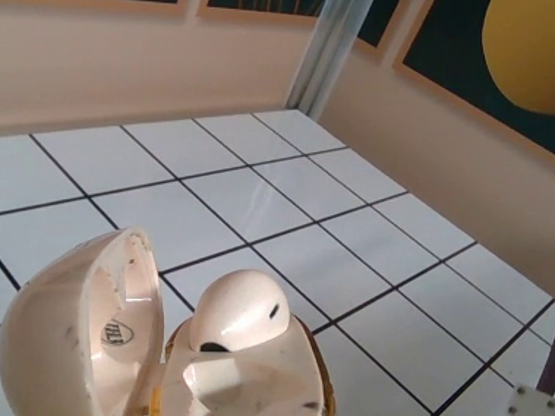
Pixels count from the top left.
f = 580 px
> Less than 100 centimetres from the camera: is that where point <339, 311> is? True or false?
true
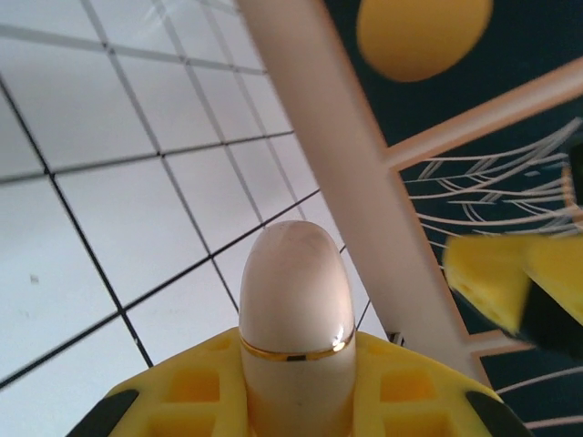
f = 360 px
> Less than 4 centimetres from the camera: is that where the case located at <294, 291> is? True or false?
false
